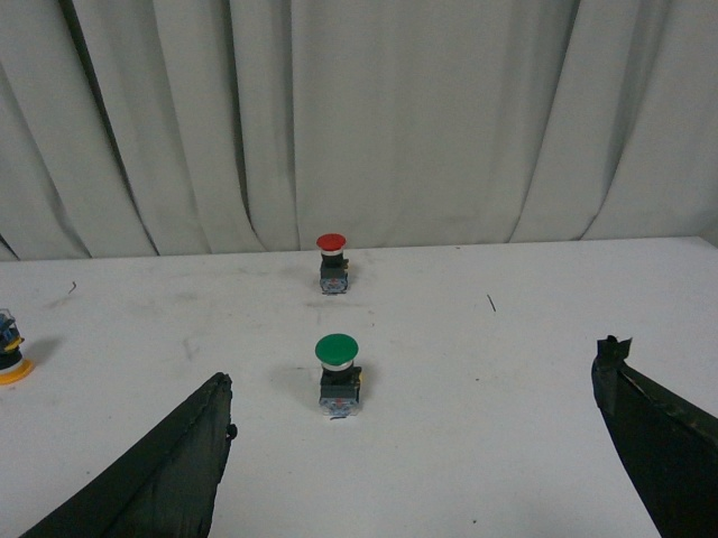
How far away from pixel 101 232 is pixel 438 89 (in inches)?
21.52

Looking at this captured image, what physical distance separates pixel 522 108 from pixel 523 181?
107mm

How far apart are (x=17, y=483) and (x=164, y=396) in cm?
13.3

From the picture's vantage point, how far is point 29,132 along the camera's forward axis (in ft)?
1.975

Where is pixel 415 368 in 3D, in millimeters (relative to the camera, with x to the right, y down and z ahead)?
(61, 102, 486)

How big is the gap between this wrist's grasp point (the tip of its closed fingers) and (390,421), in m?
0.344

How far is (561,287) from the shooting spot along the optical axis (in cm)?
61.4

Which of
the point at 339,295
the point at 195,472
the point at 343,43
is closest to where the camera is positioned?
the point at 195,472

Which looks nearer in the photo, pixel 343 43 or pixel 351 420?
pixel 351 420

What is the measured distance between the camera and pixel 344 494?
36.2 cm

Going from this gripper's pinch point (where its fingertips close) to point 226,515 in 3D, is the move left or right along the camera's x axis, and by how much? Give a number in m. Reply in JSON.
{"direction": "left", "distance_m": 0.114}

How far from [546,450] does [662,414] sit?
1.171ft

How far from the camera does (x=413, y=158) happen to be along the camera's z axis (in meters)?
0.627

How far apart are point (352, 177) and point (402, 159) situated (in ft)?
0.244

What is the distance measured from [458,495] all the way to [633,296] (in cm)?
39.9

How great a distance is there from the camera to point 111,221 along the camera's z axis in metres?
0.679

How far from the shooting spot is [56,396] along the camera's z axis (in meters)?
0.466

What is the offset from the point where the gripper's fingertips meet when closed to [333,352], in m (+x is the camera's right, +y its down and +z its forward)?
(-0.031, 0.046, 0.295)

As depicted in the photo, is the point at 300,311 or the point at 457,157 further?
the point at 457,157

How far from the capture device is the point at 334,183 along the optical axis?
646 millimetres

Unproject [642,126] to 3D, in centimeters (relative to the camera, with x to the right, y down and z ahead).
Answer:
(38.8, -20.4, 60.8)

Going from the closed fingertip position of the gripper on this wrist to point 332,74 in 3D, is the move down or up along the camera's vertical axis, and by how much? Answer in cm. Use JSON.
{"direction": "up", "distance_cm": 27.4}

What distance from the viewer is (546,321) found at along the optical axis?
0.552 m

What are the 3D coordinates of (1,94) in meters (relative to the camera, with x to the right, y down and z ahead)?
(-0.461, -0.232, 0.571)

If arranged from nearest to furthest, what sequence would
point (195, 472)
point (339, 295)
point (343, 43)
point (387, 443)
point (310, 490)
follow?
point (195, 472), point (310, 490), point (387, 443), point (343, 43), point (339, 295)

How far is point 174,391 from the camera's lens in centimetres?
46.7
